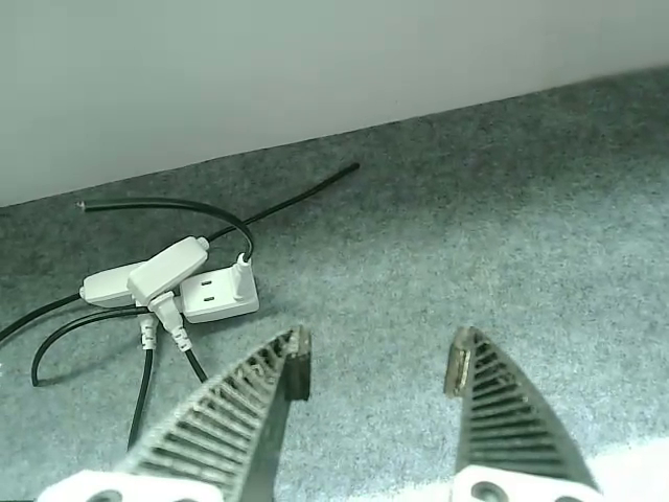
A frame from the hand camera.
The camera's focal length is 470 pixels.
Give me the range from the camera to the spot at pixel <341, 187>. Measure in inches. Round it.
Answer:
14 in
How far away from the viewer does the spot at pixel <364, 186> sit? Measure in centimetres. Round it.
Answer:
36 cm
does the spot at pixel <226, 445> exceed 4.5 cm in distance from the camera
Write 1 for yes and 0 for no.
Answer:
1
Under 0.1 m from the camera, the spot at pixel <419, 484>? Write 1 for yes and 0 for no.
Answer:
0
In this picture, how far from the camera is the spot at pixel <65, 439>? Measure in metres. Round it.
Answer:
0.31 m
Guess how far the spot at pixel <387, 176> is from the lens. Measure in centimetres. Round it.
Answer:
37 cm
